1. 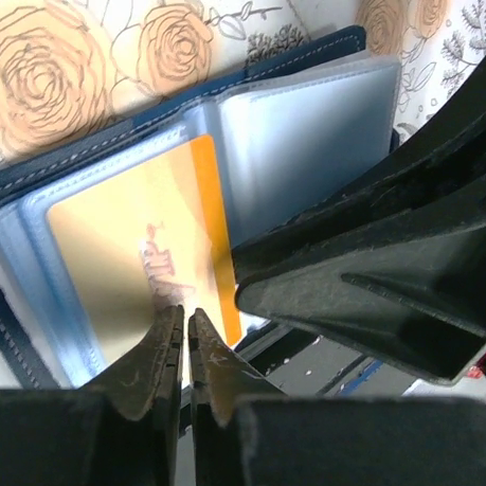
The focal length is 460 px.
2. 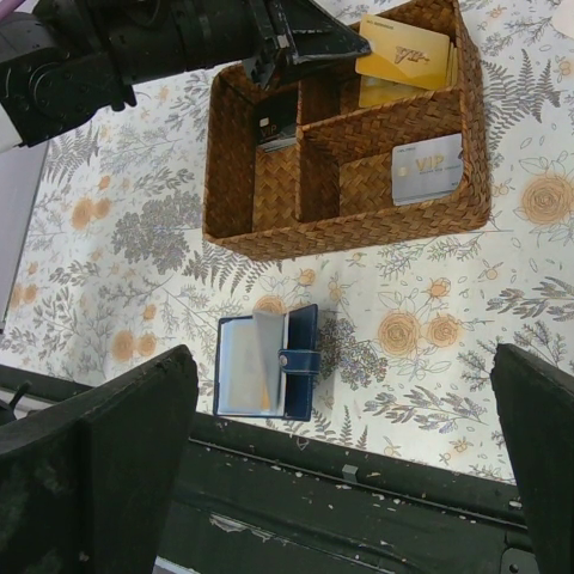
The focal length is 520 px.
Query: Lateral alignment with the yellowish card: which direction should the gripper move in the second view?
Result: right
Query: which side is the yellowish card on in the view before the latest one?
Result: left
